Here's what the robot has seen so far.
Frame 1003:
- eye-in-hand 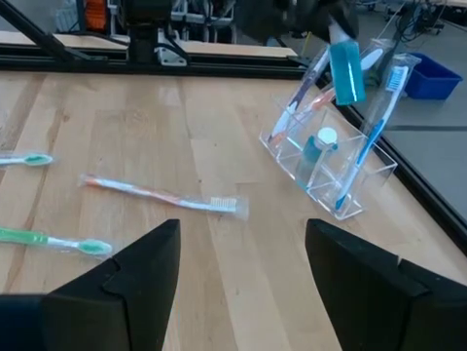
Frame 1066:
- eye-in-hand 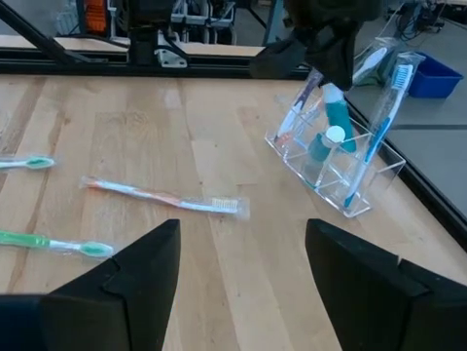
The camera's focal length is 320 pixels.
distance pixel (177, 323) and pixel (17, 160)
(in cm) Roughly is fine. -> 29 centimeters
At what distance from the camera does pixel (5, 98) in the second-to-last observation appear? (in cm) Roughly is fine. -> 47 centimeters
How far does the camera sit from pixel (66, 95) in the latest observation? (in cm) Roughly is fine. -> 51 centimeters
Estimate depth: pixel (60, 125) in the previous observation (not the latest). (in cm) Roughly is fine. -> 44 centimeters
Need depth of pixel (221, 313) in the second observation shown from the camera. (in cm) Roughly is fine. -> 28 centimeters
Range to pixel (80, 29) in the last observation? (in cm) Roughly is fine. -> 235 centimeters
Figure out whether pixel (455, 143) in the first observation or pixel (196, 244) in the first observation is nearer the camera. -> pixel (196, 244) in the first observation
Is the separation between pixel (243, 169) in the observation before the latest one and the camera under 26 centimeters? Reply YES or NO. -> NO
